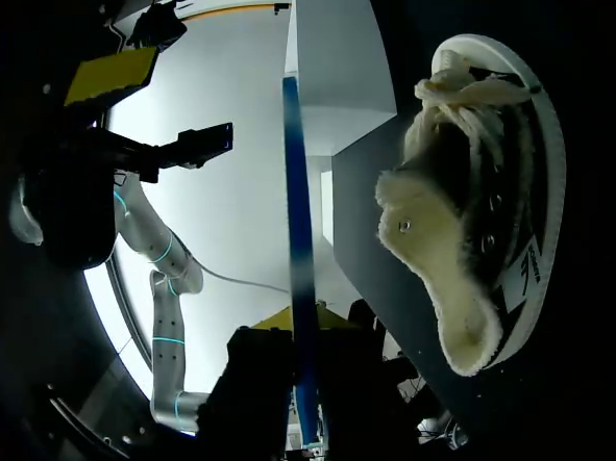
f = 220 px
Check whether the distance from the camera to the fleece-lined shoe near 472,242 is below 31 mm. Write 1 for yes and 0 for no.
0

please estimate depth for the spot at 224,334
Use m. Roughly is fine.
1.67 m.

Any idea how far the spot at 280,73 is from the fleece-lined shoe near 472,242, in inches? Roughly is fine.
65 in

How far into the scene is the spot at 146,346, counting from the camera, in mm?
The spot at 146,346 sits about 1642 mm away.

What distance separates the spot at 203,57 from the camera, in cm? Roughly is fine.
112 cm, roughly.

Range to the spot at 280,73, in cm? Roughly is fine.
125 cm or so.

